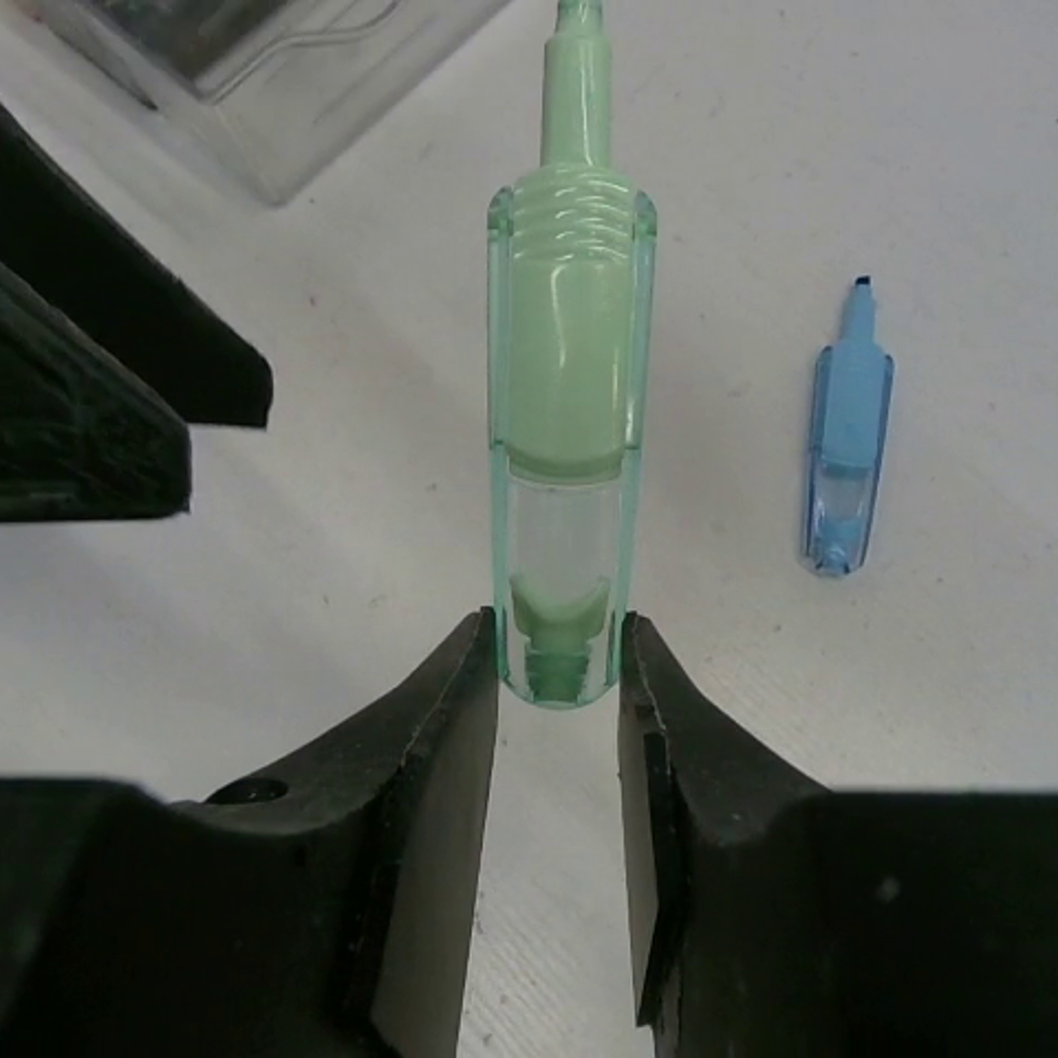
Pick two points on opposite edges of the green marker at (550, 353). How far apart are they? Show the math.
Physical span ≈ 2.5 cm
Edges: (490, 353), (646, 353)
Span in the image = 646 − 490 = 156 px
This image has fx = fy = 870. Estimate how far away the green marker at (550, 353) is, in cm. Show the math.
Distance from the camera = focal length × physical span ÷ span in the image = 870 × 2.5 ÷ 156 = 13.9 cm
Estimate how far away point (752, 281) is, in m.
0.334
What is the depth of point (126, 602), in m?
0.309
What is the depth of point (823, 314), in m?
0.328
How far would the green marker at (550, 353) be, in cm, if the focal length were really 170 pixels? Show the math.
Distance from the camera = focal length × physical span ÷ span in the image = 170 × 2.5 ÷ 156 = 2.7 cm
